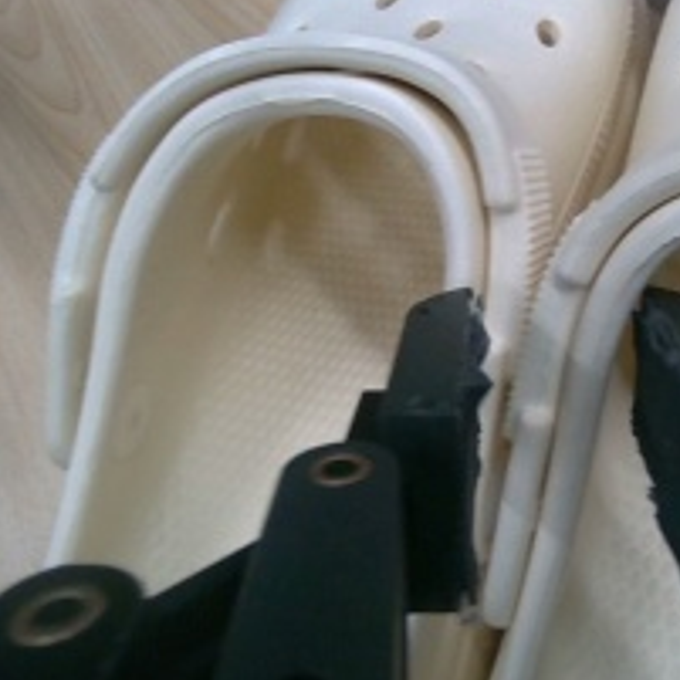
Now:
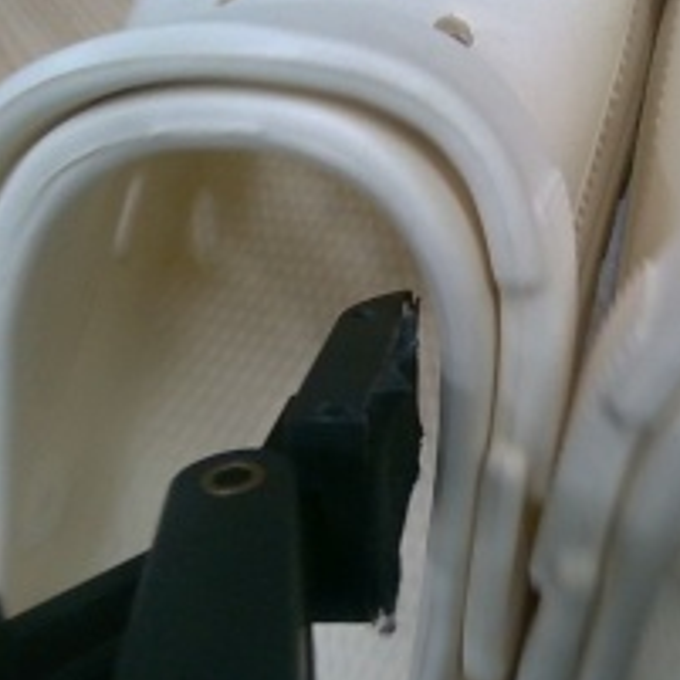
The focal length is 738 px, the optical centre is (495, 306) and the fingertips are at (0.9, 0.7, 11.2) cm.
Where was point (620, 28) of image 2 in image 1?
[603, 89]
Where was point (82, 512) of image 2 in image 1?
[156, 450]
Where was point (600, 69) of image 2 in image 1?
[586, 111]
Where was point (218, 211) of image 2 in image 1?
[286, 236]
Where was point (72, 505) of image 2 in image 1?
[151, 439]
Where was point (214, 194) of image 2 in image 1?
[285, 224]
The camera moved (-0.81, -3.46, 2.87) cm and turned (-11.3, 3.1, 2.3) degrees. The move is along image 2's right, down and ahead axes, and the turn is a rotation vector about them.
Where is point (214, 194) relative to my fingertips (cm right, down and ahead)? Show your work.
Match in image 1: (285, 224)
Lens distortion: small
Corrected for the turn = (285, 224) rotated by (11.3, -3.1, -2.3) degrees = (225, 79)
Parallax in y = 79 - 194 = -115 px
Pixels from centre = 79 - 306 = -227 px
Depth = (focal length * move down - pixels from centre * move ahead) / parallax = (738 * (-3.46) - (-227) * 2.87) / (-115) = (-2553.48 - (-651.49)) / (-115) = -1901.99 / (-115) = 16.5 cm
Right of the camera = (x - centre x) * depth / focal length = (214 - 495) * 16.5 / 738 = -6.3 cm
Down from the camera = (y - centre y) * depth / focal length = (194 - 306) * 16.5 / 738 = -2.5 cm
From the fingertips = (right, down, depth) - fingertips = (-6.3, -2.5, 16.5) - (0.9, 0.7, 11.2) = (-7.2, -3.2, 5.3) cm
If I closed now, would that point be between the fingertips? no
